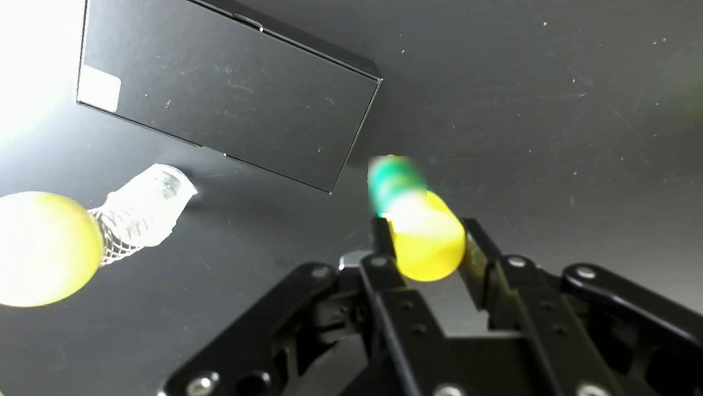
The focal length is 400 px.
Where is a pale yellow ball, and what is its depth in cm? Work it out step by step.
Position in the image: (50, 230)
Endpoints: (51, 193), (51, 302)
Span in the image = 302 - 193 = 109 px
Physical span ≈ 7.0 cm
Distance from the camera = focal length * physical span / span in the image = 400 * 7.0 / 109 = 25.7 cm
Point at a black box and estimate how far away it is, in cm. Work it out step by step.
Position in the image: (204, 70)
Endpoints: (85, 26), (360, 126)
Span in the image = sqrt((360 - 85)^2 + (126 - 26)^2) = 293 px
Physical span ≈ 19.6 cm
Distance from the camera = focal length * physical span / span in the image = 400 * 19.6 / 293 = 26.8 cm
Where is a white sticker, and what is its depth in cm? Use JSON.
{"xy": [99, 84], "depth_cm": 28.5}
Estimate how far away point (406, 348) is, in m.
0.082
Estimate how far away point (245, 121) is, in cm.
30.0
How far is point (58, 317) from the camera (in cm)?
48.9
